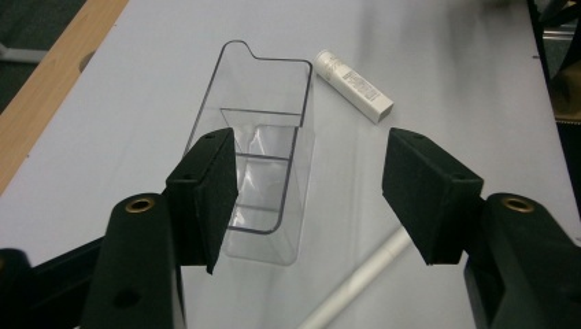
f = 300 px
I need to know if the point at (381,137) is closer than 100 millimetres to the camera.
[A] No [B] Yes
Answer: A
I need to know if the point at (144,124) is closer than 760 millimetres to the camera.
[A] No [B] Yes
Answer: B
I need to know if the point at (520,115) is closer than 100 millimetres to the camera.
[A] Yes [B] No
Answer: B
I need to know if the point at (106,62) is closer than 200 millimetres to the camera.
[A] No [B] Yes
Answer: A
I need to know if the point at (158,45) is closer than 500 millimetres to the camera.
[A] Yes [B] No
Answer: A
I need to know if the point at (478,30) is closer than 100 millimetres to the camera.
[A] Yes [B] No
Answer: B
